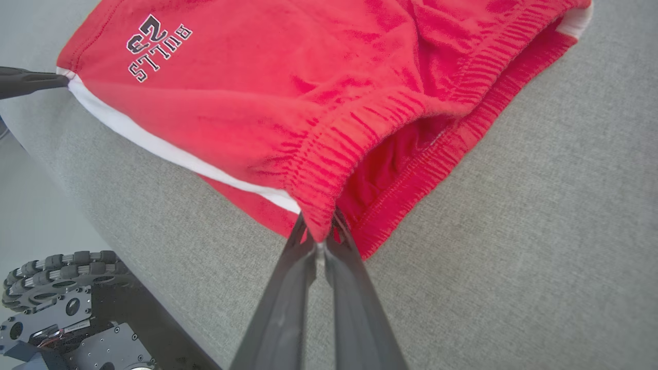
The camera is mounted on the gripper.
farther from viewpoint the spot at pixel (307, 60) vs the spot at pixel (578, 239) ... spot at pixel (307, 60)
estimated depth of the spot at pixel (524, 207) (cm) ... 11.4
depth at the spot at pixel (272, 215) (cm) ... 13.7
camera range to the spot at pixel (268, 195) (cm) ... 13.4
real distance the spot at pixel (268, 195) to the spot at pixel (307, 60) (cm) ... 8.7
